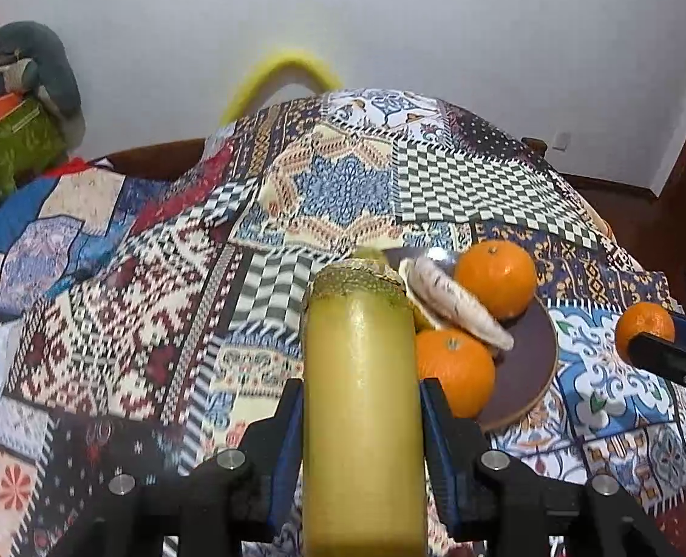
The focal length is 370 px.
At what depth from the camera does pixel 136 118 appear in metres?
1.247

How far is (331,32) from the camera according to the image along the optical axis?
3.714ft

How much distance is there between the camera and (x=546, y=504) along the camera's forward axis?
5.8 cm

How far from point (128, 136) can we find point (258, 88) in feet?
1.949

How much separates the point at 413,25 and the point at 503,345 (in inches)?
52.30

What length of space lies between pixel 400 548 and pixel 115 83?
1.615 meters

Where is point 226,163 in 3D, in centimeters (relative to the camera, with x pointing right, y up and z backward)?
(-17.8, 17.5, -52.9)

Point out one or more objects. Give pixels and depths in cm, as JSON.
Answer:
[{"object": "plate", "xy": [538, 353], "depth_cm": 24.5}, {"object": "patchwork quilt", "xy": [134, 317], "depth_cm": 26.2}]

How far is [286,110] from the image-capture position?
0.605 meters

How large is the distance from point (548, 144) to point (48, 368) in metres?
1.916

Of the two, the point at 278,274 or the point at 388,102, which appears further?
the point at 388,102

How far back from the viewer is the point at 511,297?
0.259m

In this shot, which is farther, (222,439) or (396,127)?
(396,127)

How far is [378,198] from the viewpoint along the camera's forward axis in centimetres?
42.4

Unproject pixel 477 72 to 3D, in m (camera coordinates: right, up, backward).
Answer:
(0.524, 0.835, -1.265)

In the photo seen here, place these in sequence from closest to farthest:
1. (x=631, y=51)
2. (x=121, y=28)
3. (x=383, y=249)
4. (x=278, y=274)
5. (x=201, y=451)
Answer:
(x=201, y=451) → (x=278, y=274) → (x=383, y=249) → (x=121, y=28) → (x=631, y=51)

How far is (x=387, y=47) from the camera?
3.900ft

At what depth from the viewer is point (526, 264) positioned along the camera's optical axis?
263mm
